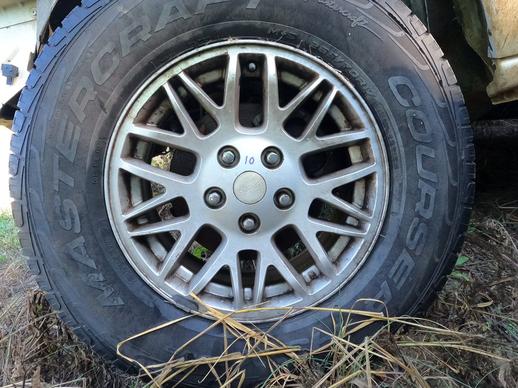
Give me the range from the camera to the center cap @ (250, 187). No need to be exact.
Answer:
59 cm
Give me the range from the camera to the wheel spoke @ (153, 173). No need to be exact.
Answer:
59 cm
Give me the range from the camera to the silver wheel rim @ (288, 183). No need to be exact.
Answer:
60 cm
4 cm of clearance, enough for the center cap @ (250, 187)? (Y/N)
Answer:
N
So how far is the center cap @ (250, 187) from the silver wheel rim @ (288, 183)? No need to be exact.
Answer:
6 cm
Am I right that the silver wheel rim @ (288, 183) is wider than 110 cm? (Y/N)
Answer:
N
